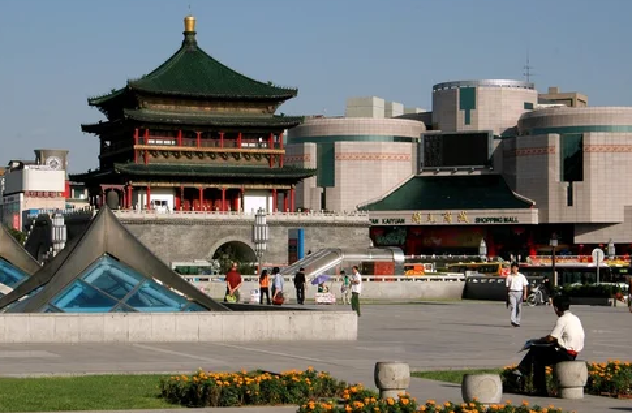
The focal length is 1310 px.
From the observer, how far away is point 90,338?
2650cm

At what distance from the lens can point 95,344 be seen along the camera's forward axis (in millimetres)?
26158

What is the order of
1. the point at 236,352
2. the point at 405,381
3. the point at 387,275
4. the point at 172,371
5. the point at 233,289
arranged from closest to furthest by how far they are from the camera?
the point at 405,381 < the point at 172,371 < the point at 236,352 < the point at 233,289 < the point at 387,275

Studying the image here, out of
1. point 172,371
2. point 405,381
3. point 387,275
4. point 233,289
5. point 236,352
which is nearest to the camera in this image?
point 405,381

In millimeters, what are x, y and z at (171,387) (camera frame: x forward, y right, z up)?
(16125, -1785, -2236)

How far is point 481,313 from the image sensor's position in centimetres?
4645

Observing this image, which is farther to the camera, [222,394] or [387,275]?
[387,275]

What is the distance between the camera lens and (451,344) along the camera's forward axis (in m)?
28.3

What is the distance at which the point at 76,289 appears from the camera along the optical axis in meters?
27.7

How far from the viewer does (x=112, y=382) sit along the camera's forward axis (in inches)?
720

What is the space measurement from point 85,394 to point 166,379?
127 centimetres

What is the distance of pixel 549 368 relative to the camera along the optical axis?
16757mm

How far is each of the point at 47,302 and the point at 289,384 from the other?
12.3 metres

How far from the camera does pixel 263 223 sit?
68412 mm

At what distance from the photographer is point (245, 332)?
27.9 meters

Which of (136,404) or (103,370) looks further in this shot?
(103,370)

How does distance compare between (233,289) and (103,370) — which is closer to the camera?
(103,370)

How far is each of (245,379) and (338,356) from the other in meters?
8.14

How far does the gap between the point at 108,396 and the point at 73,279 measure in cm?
1164

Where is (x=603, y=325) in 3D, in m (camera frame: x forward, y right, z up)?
(37.51, 8.24, -3.39)

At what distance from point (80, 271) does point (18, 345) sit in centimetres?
286

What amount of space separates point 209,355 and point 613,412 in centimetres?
1009

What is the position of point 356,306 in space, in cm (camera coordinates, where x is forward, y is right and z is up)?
(3818, 118, -293)
